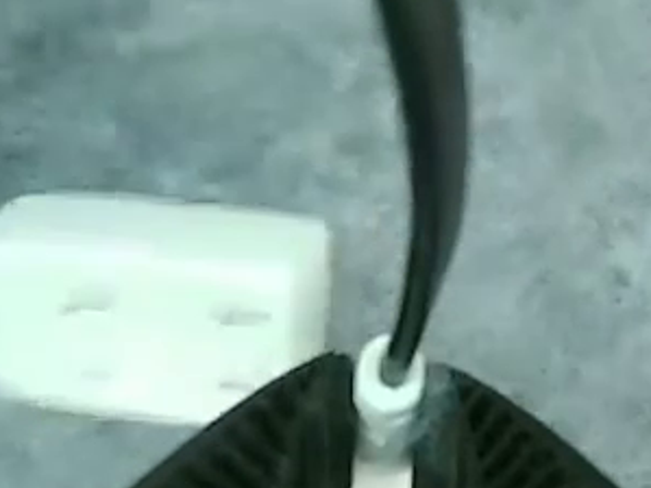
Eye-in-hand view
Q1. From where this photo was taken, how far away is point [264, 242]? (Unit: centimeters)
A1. Approximately 14.4cm.

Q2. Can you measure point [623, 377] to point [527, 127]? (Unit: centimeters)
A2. About 4.9cm.

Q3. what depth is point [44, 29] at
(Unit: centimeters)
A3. I'd say 14.1cm.

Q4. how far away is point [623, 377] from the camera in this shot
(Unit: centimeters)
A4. Looks like 16.1cm.

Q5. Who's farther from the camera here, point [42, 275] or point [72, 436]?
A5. It would be point [72, 436].

